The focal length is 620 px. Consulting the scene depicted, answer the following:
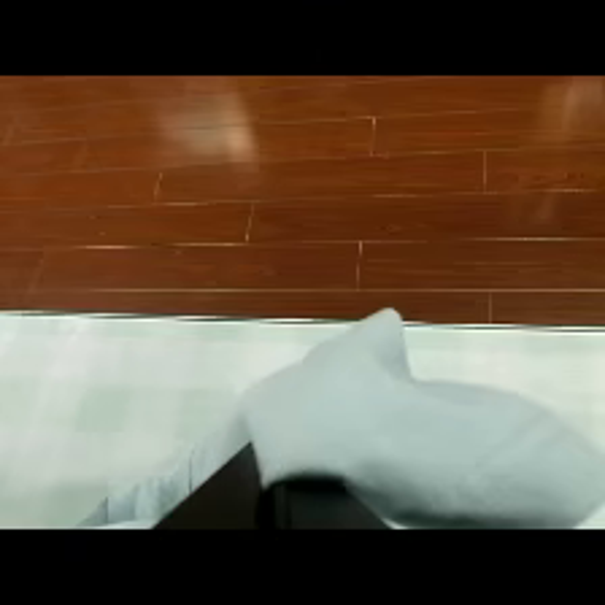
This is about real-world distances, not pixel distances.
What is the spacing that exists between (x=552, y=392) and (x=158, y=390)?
0.856 feet

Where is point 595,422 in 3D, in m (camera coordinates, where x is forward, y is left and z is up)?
(0.373, -0.200, -0.052)

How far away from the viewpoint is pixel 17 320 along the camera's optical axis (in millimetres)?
501

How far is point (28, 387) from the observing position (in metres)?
0.47

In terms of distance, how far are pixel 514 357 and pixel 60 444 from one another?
31.4 centimetres

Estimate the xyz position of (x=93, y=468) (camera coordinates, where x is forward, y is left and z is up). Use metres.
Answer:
(0.425, 0.116, -0.091)

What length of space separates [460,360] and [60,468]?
28.1 centimetres

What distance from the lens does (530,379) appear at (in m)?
0.39

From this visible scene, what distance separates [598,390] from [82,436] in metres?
0.34

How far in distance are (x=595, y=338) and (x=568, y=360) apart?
23mm

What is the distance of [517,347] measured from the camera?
15.88 inches

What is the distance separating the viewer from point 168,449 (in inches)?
16.52

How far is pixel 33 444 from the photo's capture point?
1.453 feet

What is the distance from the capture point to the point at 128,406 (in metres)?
0.44

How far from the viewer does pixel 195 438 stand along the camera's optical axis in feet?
1.38

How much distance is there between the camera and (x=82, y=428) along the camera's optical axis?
44.1 centimetres

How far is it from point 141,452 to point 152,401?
0.04 metres

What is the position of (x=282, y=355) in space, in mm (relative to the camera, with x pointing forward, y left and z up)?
(433, -14, -13)
